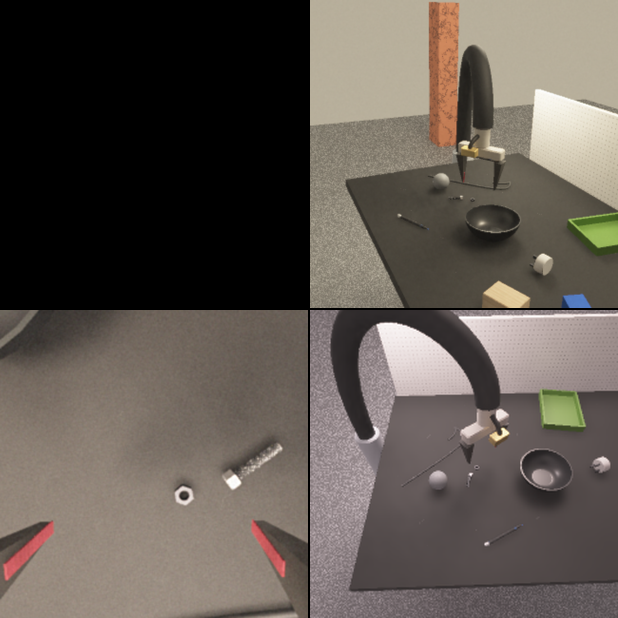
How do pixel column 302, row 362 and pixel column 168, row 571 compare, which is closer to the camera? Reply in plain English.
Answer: When pixel column 302, row 362 and pixel column 168, row 571 are compared by distance to the camera, the closer is pixel column 302, row 362.
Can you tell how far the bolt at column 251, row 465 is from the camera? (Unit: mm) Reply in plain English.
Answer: Relative to the camera, the bolt at column 251, row 465 sits at a depth of 169 mm.
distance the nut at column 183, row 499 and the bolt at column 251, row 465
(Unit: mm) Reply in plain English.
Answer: Taking depth into account, the nut at column 183, row 499 and the bolt at column 251, row 465 are 57 mm apart.
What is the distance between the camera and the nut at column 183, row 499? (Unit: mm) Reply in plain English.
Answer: The nut at column 183, row 499 is at a depth of 183 mm.
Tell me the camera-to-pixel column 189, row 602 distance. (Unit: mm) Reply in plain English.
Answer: Pixel column 189, row 602 is at a depth of 205 mm.
